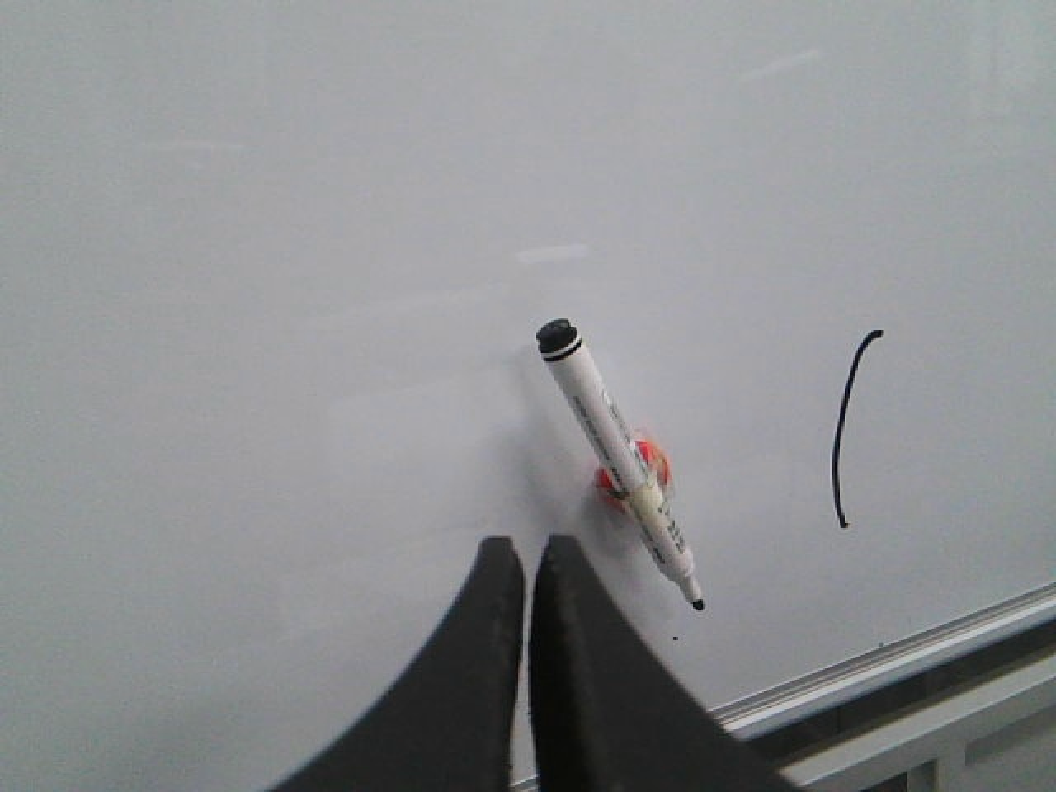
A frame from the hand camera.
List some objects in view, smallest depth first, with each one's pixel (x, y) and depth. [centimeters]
white marker: [571, 363]; 27.2 cm
small red object: [650, 452]; 30.9 cm

